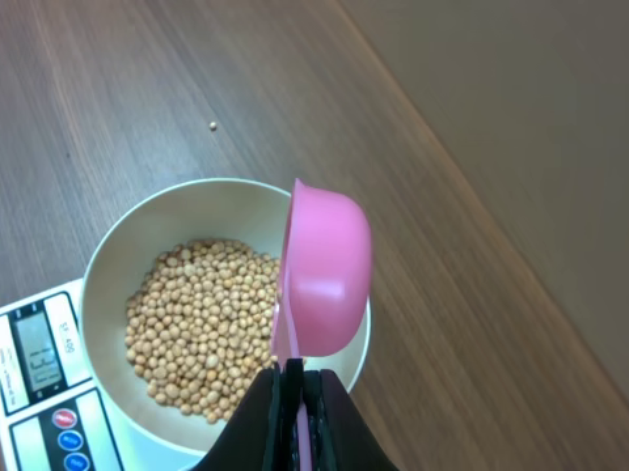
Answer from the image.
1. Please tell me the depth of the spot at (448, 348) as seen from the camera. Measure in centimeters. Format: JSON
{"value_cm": 38.5}
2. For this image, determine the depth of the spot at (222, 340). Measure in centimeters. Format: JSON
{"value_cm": 27.6}
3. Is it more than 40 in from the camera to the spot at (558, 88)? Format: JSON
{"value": false}
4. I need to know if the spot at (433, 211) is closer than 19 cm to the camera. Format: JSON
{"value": false}
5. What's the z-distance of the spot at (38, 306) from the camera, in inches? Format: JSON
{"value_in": 11.4}
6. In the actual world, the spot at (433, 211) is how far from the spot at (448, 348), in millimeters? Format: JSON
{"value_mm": 145}
